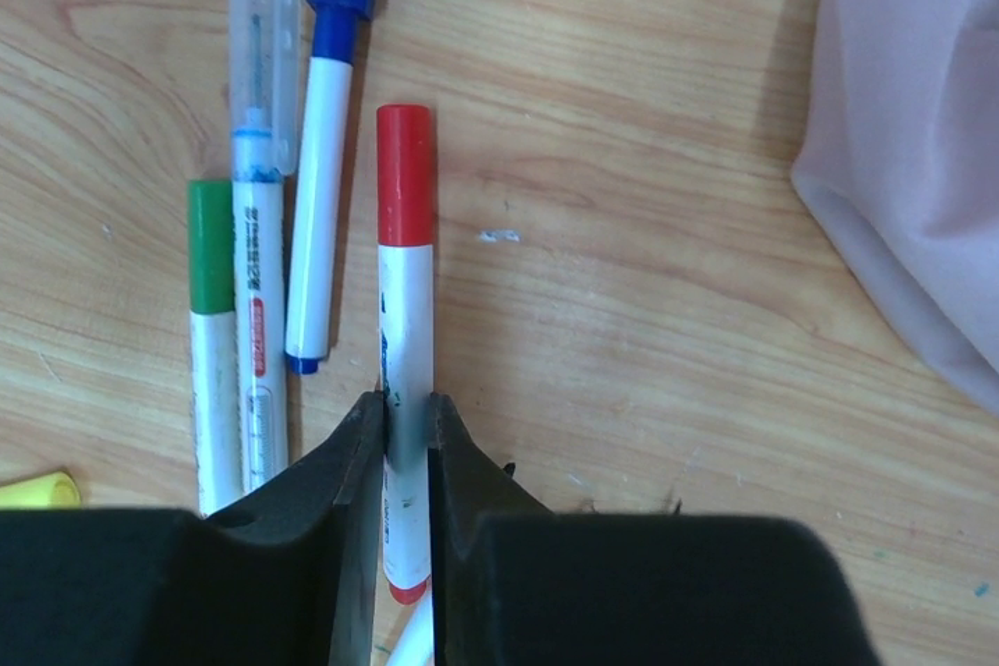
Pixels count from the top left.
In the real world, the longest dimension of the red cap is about 31 mm.
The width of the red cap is 13 mm.
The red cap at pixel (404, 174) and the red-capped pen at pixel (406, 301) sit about 28 mm from each other.
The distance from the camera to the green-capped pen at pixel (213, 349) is 142 mm.
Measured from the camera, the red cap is 130 mm away.
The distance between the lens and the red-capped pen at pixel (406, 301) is 136 mm.
